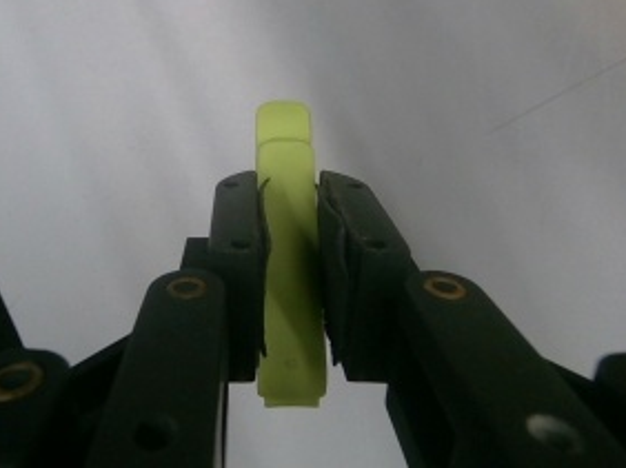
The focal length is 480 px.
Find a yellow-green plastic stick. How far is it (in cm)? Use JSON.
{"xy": [291, 373], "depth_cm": 9.4}
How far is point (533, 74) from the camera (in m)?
0.196
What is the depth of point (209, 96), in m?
0.206
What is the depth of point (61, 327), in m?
0.203
